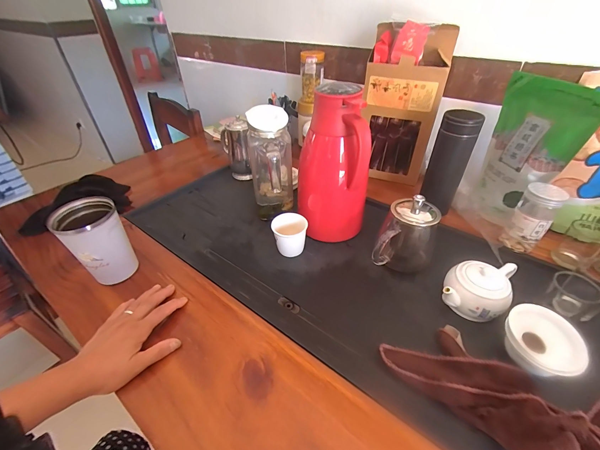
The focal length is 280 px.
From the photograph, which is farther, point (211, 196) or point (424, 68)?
point (211, 196)

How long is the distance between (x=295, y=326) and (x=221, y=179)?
47.1 centimetres

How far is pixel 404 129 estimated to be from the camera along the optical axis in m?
0.62

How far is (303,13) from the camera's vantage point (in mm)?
727

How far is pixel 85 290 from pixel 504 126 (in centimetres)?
78.5

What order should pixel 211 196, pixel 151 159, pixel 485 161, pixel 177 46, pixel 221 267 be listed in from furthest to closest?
pixel 177 46 → pixel 151 159 → pixel 211 196 → pixel 485 161 → pixel 221 267

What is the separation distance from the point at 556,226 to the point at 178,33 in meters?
1.28

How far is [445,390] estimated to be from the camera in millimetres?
335

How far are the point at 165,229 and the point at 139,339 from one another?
26.5 cm

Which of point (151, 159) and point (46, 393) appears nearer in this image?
point (46, 393)

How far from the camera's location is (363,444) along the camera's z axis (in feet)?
0.98

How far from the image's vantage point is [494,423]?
300 mm

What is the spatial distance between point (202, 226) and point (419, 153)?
51.8cm

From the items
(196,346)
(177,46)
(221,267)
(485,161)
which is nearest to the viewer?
(196,346)

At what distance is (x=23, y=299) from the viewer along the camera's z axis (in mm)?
793

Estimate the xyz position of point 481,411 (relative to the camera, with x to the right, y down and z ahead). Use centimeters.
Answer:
(20.1, 20.6, 31.1)

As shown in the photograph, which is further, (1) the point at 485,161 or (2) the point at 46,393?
(1) the point at 485,161

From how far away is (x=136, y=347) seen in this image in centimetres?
35.4

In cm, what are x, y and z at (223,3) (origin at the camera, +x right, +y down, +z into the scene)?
(-23.5, -67.6, 85.7)

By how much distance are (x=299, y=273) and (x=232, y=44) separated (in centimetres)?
85.2

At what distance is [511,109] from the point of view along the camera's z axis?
20.19 inches

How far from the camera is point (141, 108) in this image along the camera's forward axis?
2.34 metres

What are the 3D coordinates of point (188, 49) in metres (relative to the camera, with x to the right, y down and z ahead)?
(-0.429, -0.676, 1.082)
